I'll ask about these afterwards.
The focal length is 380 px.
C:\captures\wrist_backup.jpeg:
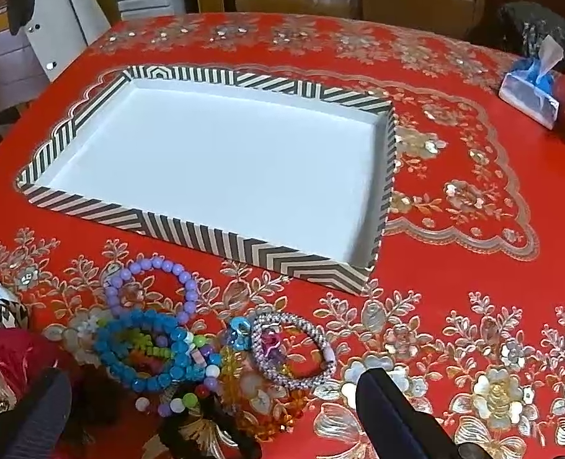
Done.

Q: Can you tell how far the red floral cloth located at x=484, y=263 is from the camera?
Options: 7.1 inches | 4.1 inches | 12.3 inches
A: 12.3 inches
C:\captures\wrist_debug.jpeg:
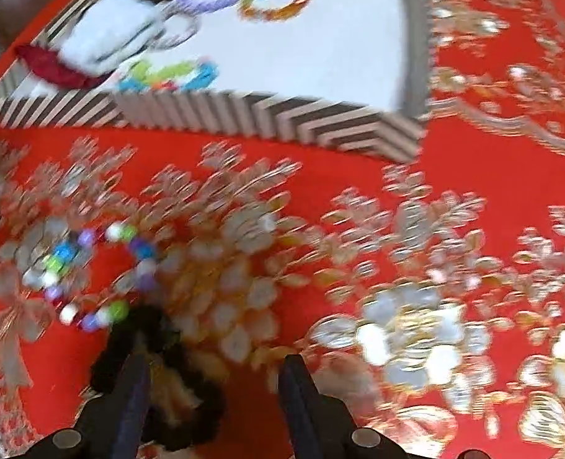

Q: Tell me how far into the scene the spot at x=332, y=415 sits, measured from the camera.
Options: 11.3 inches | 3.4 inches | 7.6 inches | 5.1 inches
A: 3.4 inches
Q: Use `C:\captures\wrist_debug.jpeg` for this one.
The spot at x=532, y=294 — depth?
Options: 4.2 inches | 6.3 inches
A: 6.3 inches
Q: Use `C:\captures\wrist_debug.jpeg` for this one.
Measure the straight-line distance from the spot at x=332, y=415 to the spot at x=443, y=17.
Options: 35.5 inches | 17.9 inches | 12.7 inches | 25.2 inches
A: 12.7 inches
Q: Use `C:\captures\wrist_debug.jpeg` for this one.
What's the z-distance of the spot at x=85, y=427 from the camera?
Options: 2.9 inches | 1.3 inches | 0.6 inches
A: 2.9 inches
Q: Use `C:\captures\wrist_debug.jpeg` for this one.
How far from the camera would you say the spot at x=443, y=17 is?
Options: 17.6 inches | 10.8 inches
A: 10.8 inches
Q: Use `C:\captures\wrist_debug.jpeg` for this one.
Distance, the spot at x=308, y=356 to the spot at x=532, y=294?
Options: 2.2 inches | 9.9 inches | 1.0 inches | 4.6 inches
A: 4.6 inches
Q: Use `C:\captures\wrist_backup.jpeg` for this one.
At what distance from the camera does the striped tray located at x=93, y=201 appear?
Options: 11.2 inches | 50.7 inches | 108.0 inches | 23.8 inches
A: 11.2 inches
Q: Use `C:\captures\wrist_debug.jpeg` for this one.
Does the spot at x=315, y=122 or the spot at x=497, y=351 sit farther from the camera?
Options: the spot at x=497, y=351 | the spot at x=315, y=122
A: the spot at x=315, y=122
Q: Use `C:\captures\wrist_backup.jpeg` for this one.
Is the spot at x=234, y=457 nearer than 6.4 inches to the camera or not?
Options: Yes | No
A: No
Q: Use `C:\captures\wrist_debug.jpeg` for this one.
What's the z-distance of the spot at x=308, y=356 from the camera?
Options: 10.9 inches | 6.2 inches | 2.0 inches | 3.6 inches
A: 6.2 inches
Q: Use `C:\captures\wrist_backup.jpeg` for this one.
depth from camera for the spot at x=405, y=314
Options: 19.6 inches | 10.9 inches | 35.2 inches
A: 10.9 inches
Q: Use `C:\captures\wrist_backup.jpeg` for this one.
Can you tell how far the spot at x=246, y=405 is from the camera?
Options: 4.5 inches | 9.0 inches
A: 9.0 inches
